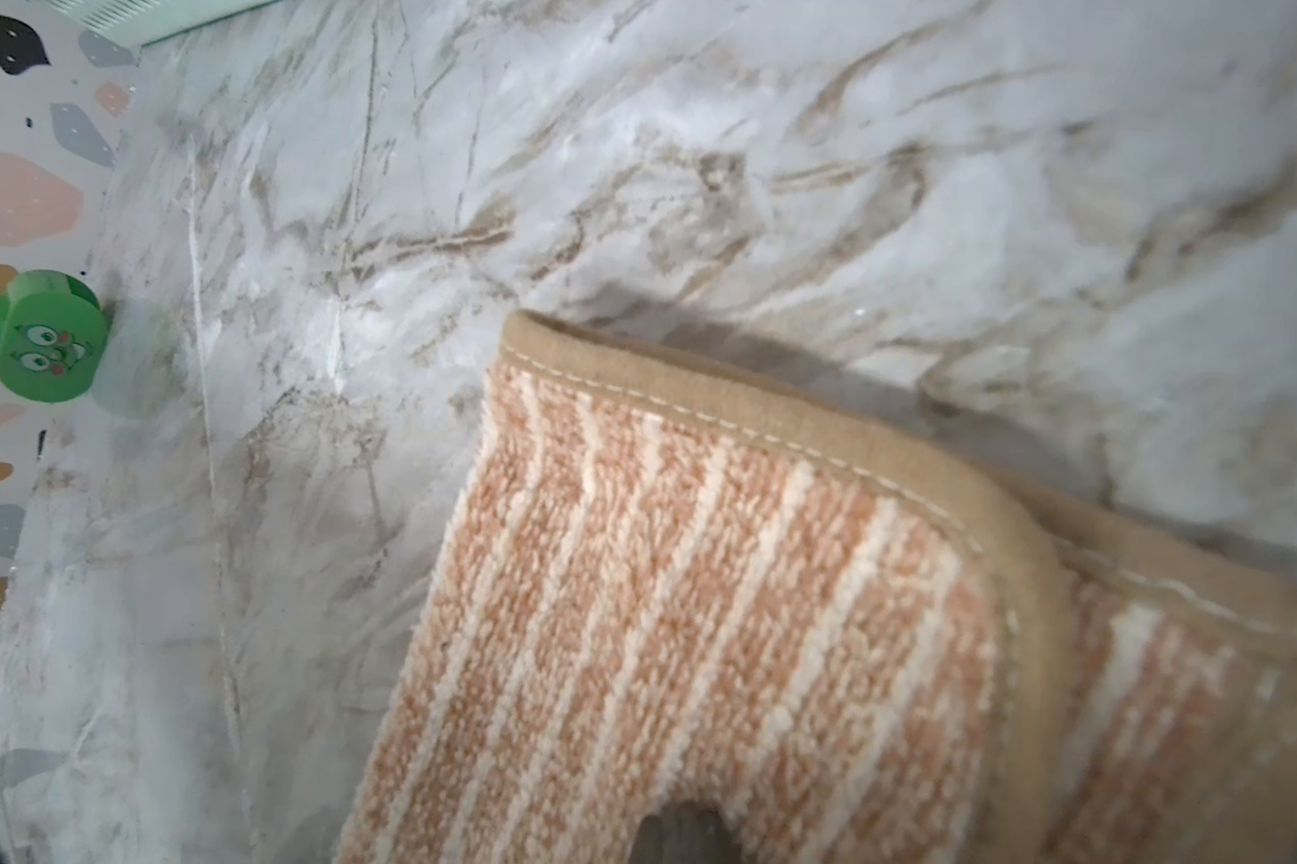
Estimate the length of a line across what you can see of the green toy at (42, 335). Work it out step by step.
True size ~ 6.7 cm
Edge pixels: (22, 395), (65, 274)
Size in the image = sqrt((65 - 22)**2 + (395 - 274)**2) = 128 px
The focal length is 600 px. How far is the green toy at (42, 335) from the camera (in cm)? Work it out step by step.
Depth = focal length * true size / size in the image = 600 * 6.7 / 128 = 31.4 cm
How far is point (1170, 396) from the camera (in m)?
0.072
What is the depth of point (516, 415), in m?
0.126
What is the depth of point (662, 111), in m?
0.125
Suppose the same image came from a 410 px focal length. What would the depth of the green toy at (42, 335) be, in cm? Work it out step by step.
Depth = focal length * true size / size in the image = 410 * 6.7 / 128 = 21.5 cm
